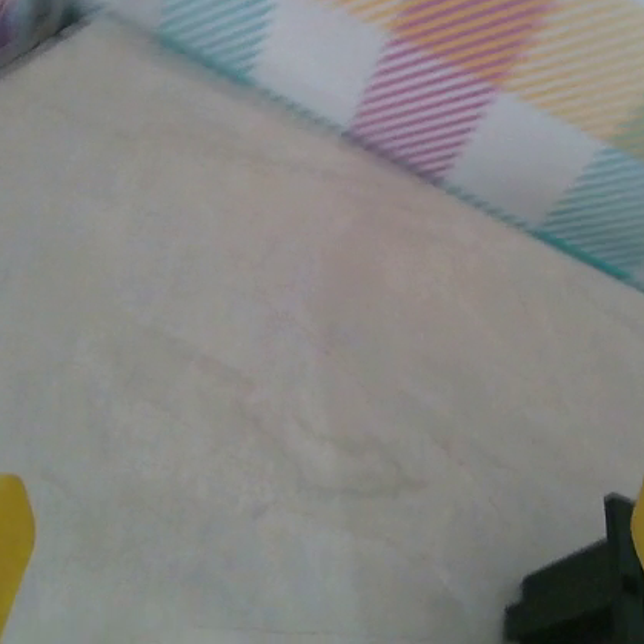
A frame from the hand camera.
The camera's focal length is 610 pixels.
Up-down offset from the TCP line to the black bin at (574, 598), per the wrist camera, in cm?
down by 14.0 cm
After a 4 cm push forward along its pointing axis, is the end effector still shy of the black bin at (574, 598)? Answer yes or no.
yes
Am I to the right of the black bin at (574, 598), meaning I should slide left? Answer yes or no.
no
